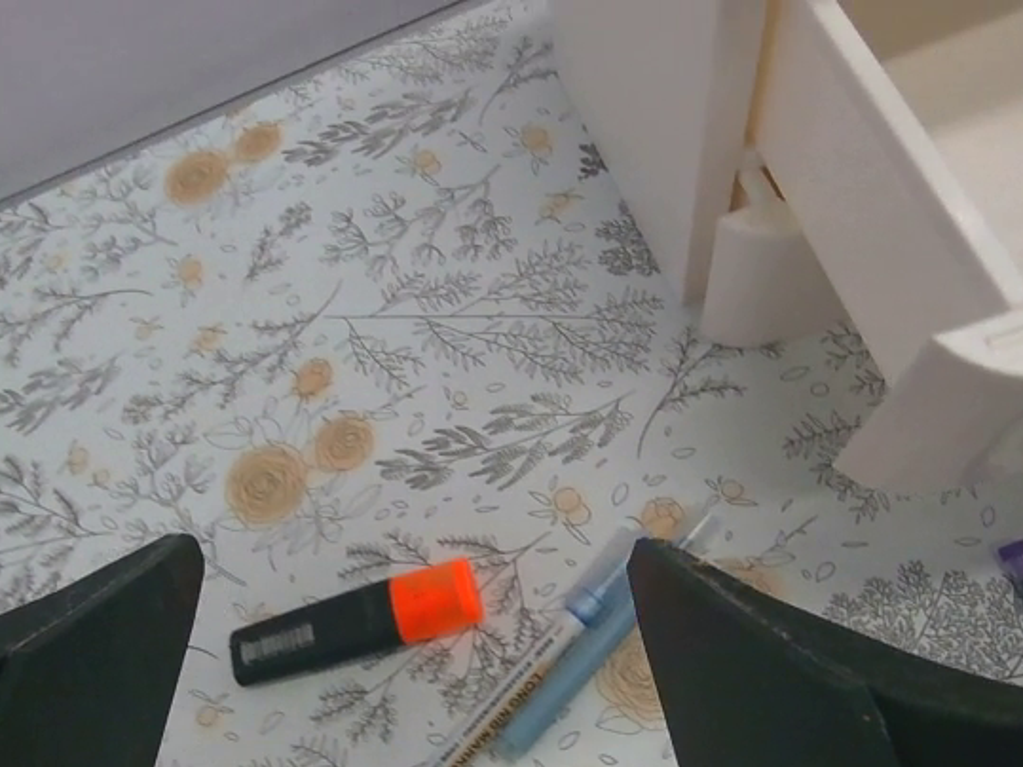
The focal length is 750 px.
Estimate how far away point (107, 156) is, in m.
0.468
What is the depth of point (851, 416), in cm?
28.9
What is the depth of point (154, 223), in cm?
42.2
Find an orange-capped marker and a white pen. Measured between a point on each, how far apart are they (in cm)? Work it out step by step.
Orange-capped marker: at (429, 602), depth ≈ 28.9 cm
White pen: at (484, 722), depth ≈ 27.1 cm
Offset in the image plane ≈ 4.5 cm
Depth offset = 28.9 − 27.1 = 1.8 cm
Straight-line distance = √(offset in the image plane² + depth offset²) = √(4.5² + 1.8²) = 4.8 cm
